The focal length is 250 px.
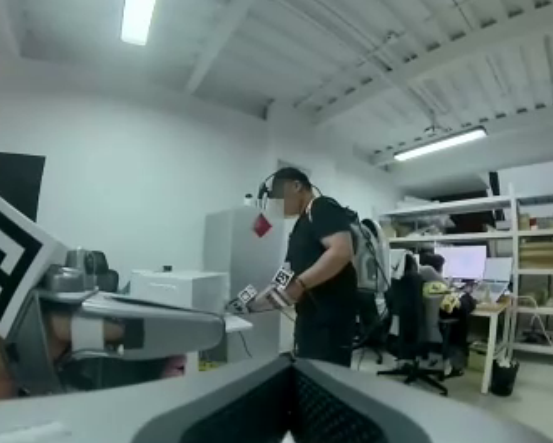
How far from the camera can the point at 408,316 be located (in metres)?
1.710

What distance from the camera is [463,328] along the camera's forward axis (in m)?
1.663

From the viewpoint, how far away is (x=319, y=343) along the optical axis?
108.0 centimetres

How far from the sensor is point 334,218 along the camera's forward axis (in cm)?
115.4
